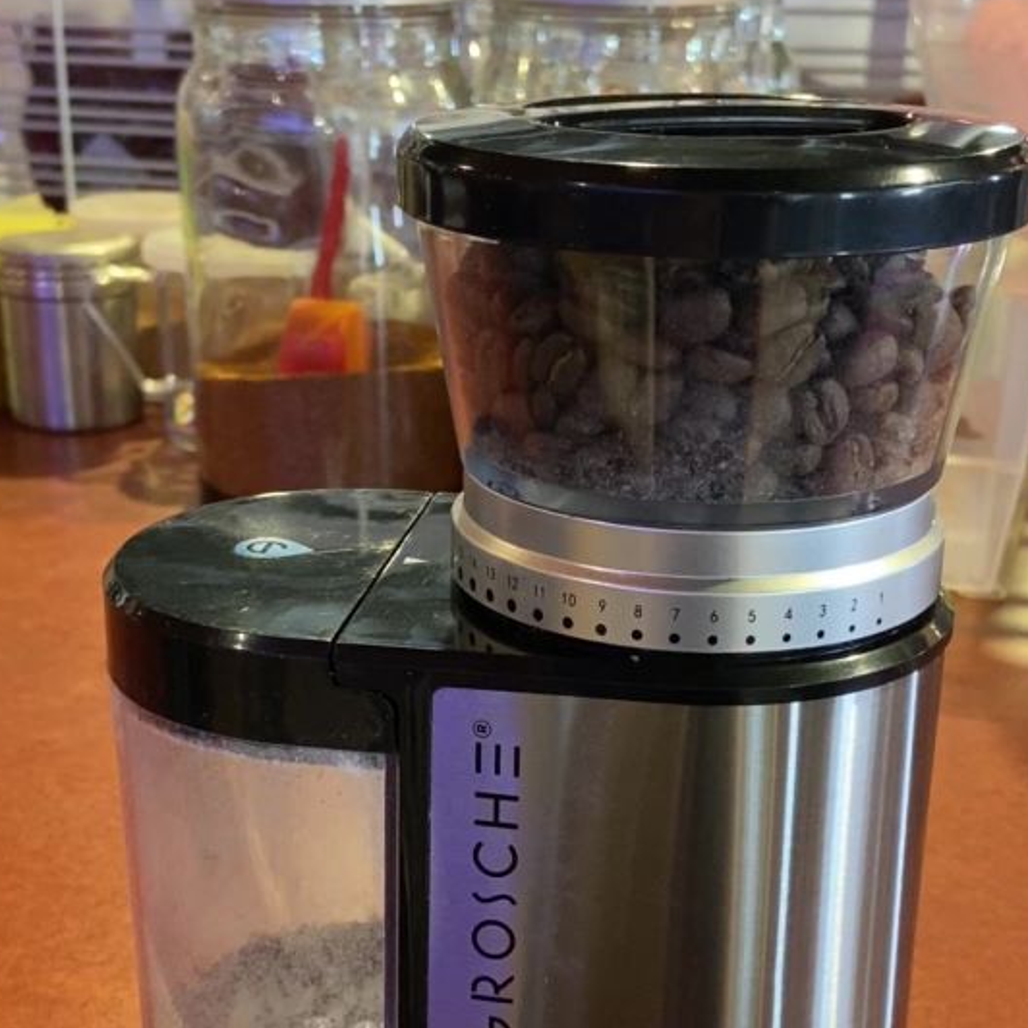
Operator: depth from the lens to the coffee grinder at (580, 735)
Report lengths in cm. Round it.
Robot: It's roughly 52cm from the lens.
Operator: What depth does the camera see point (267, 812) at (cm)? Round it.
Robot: 55cm from the camera.
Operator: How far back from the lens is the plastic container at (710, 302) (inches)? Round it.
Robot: Around 20in.
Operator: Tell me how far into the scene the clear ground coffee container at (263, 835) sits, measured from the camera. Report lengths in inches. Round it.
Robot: Its depth is about 22in.
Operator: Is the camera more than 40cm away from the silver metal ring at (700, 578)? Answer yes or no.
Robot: yes
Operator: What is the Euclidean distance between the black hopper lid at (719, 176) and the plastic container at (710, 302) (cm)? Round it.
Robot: approx 3cm
